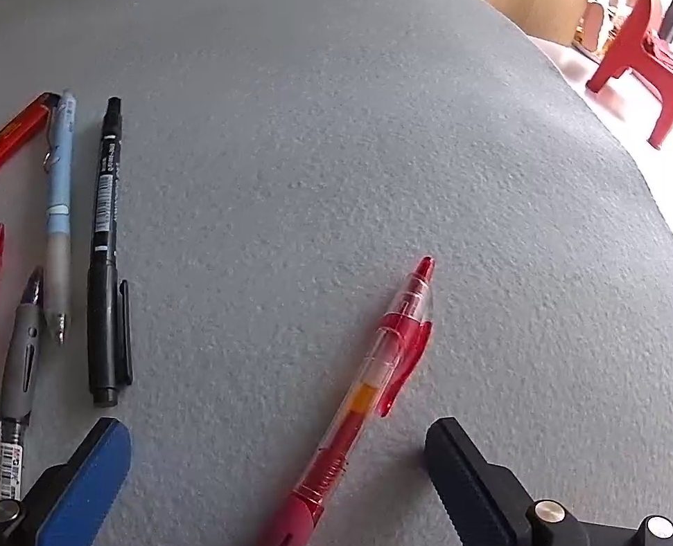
Q: What's the distance to point (436, 233) from the camera position?
[1] 90 mm
[2] 159 mm
A: [2] 159 mm
Q: How far does the camera sit from point (595, 379)?
[1] 295 mm
[2] 137 mm
[3] 64 mm
[4] 30 mm
A: [2] 137 mm
Q: Which of these is closer to the viewer: point (575, 107) or point (256, 530)?
[1] point (575, 107)
[2] point (256, 530)
A: [2] point (256, 530)
